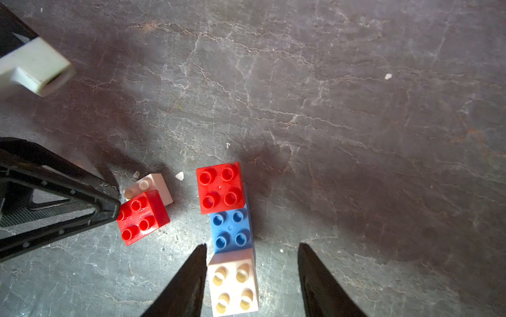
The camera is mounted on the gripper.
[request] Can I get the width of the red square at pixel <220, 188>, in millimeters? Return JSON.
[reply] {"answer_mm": 33}
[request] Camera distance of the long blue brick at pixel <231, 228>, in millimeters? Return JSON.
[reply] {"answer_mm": 145}
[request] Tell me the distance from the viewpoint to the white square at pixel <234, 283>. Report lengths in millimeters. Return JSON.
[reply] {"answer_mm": 121}
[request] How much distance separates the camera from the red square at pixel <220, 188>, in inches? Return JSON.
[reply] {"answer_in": 5.0}
